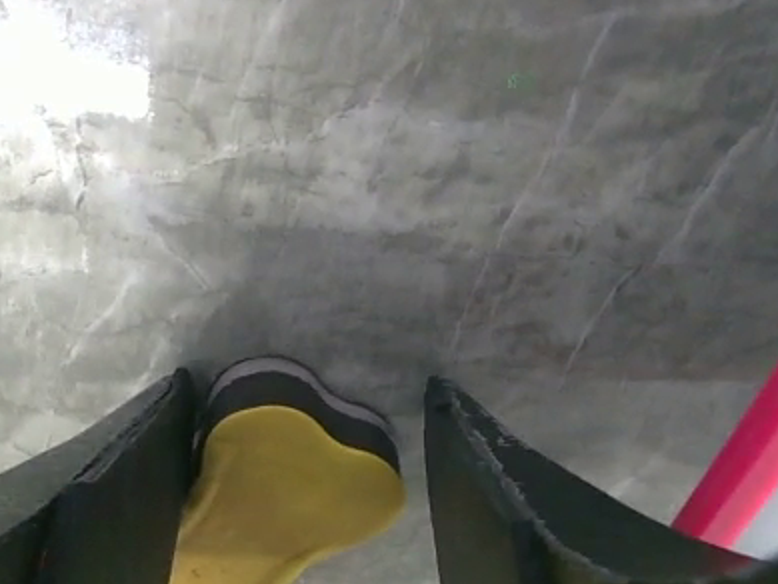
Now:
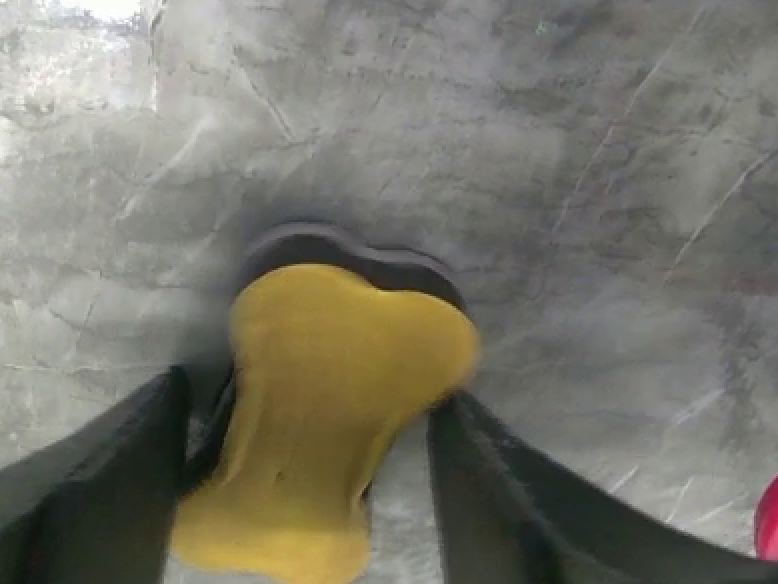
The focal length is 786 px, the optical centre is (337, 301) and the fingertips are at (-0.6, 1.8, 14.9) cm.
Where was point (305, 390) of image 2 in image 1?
[249, 507]
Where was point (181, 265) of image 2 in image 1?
[123, 399]
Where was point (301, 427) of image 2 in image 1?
[231, 537]
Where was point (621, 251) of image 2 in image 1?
[515, 362]
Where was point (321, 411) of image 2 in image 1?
[255, 527]
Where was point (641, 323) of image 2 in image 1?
[544, 423]
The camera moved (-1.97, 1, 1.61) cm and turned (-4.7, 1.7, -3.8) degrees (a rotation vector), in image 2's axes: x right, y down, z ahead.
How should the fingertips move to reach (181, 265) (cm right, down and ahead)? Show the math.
In image 1: (123, 399)
Lens distortion: small
Without the rotation = (123, 399) rotated by (4.7, -1.7, 3.8) degrees = (95, 319)
Parallax in x = 95 - 181 = -86 px
Pixels from centre = 95 - 337 = -242 px
Depth = (focal length · move right - pixels from centre · move ahead) / parallax = (786 · (-1.97) - (-242) · 1.61) / (-86) = (-1548.42 - (-389.62)) / (-86) = -1158.8 / (-86) = 13.5 cm
Right of the camera = (x - centre x) · depth / focal length = (181 - 337) · 13.5 / 786 = -2.7 cm
Down from the camera = (y - centre y) · depth / focal length = (265 - 301) · 13.5 / 786 = -0.6 cm
From the fingertips = (right, down, depth) - fingertips = (-2.7, -0.6, 13.5) - (-0.6, 1.8, 14.9) = (-2.1, -2.4, -1.4) cm
Between the fingers? no
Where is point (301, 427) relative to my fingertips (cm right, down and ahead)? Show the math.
In image 1: (231, 537)
Lens distortion: small
Without the rotation = (231, 537) rotated by (4.7, -1.7, 3.8) degrees = (196, 461)
Parallax in x = 196 - 301 = -105 px
Pixels from centre = 196 - 337 = -141 px
Depth = (focal length · move right - pixels from centre · move ahead) / parallax = (786 · (-1.97) - (-141) · 1.61) / (-105) = (-1548.42 - (-227.01)) / (-105) = -1321.41 / (-105) = 12.6 cm
Right of the camera = (x - centre x) · depth / focal length = (301 - 337) · 12.6 / 786 = -0.6 cm
Down from the camera = (y - centre y) · depth / focal length = (427 - 301) · 12.6 / 786 = 2.0 cm
From the fingertips = (right, down, depth) - fingertips = (-0.6, 2.0, 12.6) - (-0.6, 1.8, 14.9) = (0.0, 0.2, -2.3) cm
Between the fingers? maybe
